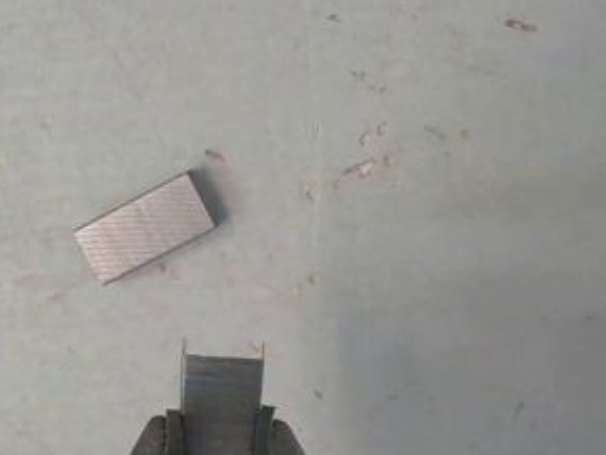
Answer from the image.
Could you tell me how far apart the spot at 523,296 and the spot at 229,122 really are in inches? about 2.7 inches
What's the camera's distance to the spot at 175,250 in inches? about 7.3 inches
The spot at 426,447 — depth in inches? about 7.5 inches
